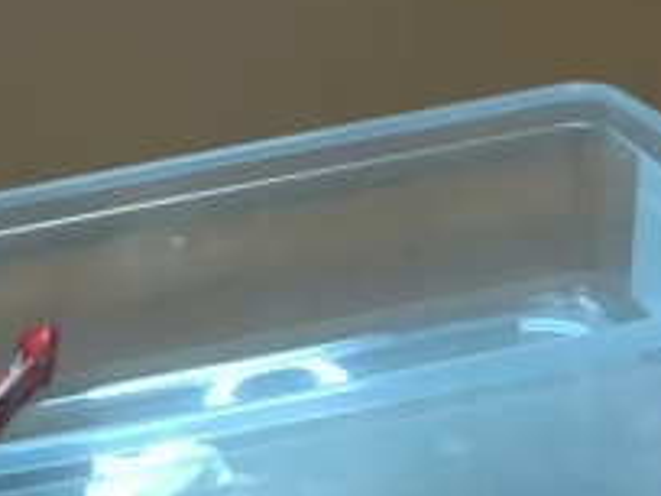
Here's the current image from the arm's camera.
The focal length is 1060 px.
- depth of the surface at (63, 37)
Answer in a sentence.
- The distance between the camera and the surface at (63, 37) comes out to 57.2 centimeters.
- Depth to the surface at (536, 461), please. Tell me briefly.
- The camera depth at the surface at (536, 461) is 30.7 centimeters.
- What distance separates the surface at (186, 85) from the surface at (264, 384)? Answer in a sentence.
- Between the surface at (186, 85) and the surface at (264, 384), the distance is 21.4 centimeters.
- how far is the surface at (513, 137) from the surface at (536, 461) in real life
Answer in a sentence.
- The distance of the surface at (536, 461) from the surface at (513, 137) is about 17.4 centimeters.
